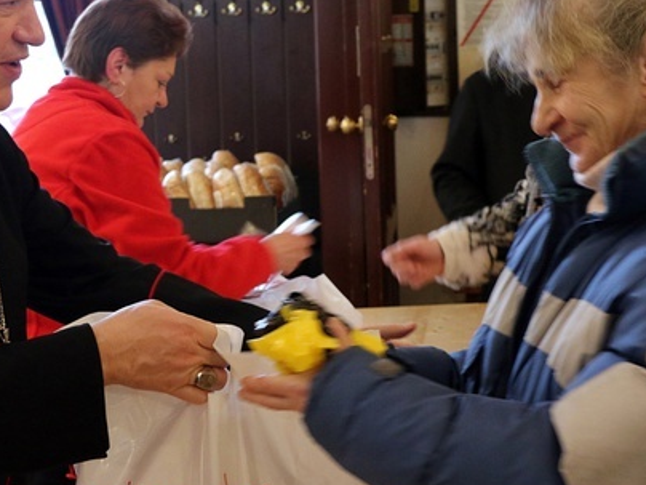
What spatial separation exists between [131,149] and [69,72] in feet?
1.25

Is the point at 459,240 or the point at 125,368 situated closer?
the point at 125,368

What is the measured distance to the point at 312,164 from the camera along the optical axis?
5.86 metres

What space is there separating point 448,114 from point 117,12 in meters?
3.22

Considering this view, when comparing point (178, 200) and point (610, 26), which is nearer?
point (610, 26)

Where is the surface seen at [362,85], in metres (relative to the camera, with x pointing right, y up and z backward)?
(0.13, 0.52, -3.77)

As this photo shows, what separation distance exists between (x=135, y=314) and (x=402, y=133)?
4.35 m

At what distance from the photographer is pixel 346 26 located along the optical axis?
3.94 metres

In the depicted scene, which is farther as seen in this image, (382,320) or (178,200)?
(178,200)

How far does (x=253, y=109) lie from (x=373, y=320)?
3.46 metres

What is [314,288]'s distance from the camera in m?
1.79

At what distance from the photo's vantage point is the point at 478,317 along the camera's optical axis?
8.66 feet

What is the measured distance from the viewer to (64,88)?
2.46 meters

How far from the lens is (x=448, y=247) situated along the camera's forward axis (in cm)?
175

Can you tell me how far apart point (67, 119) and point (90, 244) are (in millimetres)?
674

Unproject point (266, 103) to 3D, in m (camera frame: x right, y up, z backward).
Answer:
(-0.30, 0.72, -5.85)

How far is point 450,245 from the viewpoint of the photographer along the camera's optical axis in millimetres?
1754

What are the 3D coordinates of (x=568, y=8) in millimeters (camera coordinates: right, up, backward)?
(254, 243, -1198)

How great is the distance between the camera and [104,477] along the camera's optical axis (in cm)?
141

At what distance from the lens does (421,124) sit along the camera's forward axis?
18.4ft

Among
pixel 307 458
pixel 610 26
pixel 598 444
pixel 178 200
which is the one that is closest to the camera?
pixel 598 444

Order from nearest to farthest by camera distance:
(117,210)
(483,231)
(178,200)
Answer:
(483,231) → (117,210) → (178,200)

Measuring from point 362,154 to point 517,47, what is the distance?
2.66 meters
